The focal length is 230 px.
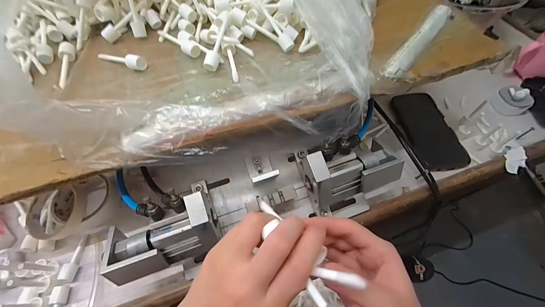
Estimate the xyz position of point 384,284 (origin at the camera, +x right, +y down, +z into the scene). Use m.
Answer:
(0.087, 0.102, 0.182)

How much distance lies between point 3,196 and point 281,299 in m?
0.295

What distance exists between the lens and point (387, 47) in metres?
0.331

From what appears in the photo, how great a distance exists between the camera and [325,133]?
0.304m

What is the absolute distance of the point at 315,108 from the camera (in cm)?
26.3

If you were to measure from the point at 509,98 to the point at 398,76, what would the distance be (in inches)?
13.41

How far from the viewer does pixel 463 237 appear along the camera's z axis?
3.572 feet

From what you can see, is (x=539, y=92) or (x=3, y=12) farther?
(x=539, y=92)

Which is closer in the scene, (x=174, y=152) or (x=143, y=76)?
(x=174, y=152)

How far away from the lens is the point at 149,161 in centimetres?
25.6

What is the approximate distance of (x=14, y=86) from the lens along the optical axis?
0.644 feet

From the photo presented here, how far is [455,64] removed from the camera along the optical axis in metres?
0.306

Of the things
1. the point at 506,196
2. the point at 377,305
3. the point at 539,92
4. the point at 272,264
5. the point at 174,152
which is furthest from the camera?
the point at 506,196

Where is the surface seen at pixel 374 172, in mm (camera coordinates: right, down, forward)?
(132, 25, 303)

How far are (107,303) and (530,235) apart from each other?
61.63 inches

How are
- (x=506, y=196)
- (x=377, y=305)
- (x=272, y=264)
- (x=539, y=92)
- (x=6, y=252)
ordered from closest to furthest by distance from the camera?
(x=272, y=264) → (x=377, y=305) → (x=6, y=252) → (x=539, y=92) → (x=506, y=196)

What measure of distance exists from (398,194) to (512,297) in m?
1.005

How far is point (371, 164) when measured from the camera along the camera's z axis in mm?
323

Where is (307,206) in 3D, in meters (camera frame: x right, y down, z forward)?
(0.053, 0.080, 0.349)

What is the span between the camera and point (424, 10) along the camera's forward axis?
36.5 centimetres

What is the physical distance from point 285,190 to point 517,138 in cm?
46.1

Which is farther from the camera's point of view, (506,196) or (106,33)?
(506,196)

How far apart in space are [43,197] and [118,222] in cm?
11.4
